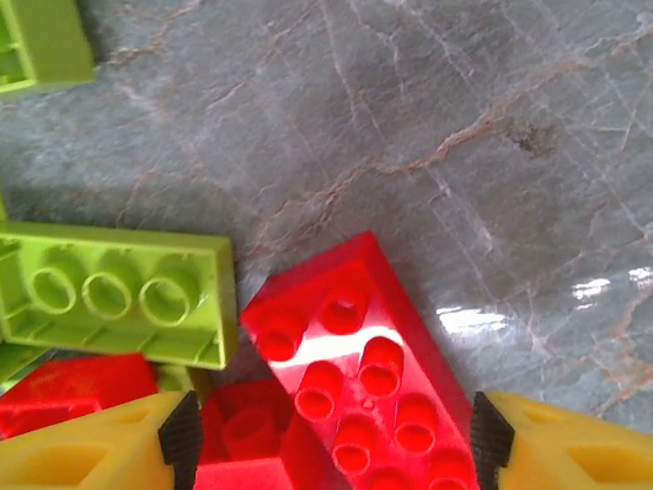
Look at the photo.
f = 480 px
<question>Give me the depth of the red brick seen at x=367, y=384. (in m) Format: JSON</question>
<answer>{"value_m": 0.102}</answer>
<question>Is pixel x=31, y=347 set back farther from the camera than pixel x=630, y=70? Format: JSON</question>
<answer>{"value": true}</answer>
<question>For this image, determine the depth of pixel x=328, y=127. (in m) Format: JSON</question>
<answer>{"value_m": 0.108}</answer>
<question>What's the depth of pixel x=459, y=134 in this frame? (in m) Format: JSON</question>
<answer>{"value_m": 0.103}</answer>
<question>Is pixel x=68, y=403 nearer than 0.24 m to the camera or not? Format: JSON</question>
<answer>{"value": true}</answer>
